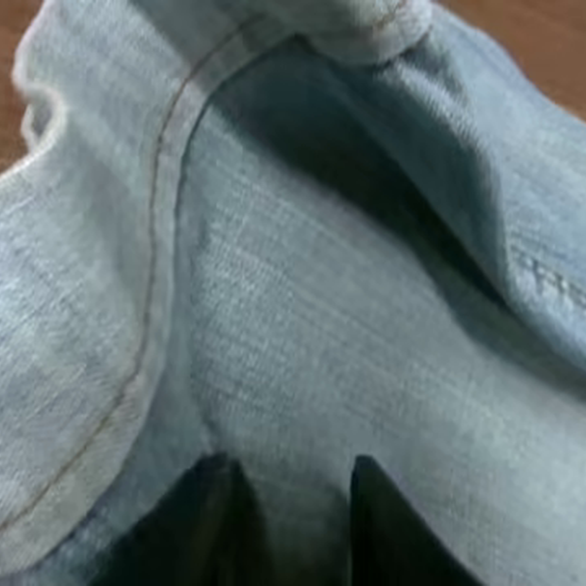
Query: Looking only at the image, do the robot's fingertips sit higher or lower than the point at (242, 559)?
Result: higher
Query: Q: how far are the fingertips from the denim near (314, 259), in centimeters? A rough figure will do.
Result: roughly 6 cm
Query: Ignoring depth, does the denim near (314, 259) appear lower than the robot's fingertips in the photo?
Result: no
